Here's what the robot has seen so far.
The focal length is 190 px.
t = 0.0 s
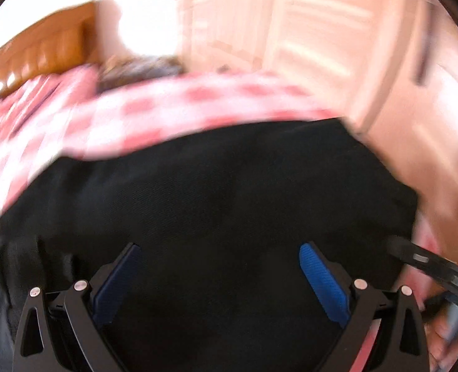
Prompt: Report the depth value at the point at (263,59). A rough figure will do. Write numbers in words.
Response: twenty inches

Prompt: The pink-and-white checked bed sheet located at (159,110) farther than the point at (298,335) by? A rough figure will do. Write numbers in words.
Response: seven inches

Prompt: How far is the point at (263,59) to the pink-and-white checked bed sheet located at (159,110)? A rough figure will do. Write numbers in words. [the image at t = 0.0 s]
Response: seventeen inches

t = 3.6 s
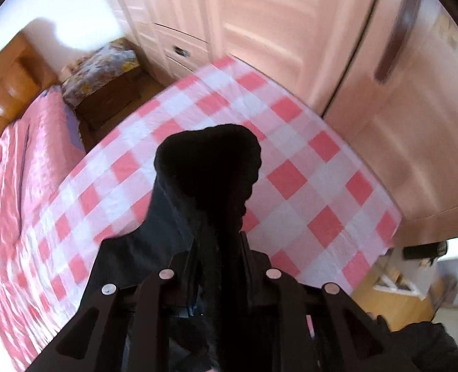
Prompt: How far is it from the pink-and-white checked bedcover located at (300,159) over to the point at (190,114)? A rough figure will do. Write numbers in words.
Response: nine inches

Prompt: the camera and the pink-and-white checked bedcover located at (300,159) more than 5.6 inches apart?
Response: yes

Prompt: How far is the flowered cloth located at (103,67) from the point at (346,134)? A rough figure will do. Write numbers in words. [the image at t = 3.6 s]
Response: fifty-two inches

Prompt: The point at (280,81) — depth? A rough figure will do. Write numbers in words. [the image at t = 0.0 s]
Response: sixteen inches

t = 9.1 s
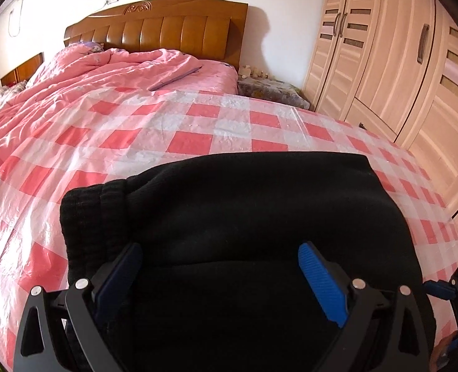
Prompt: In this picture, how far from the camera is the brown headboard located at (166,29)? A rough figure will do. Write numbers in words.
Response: forty-two inches

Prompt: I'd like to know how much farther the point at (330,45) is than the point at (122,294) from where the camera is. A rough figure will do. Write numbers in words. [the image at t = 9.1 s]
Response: thirty-six inches

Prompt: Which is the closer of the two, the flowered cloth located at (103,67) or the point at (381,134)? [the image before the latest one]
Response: the point at (381,134)

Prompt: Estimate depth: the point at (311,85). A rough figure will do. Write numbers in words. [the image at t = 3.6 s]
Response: thirteen inches

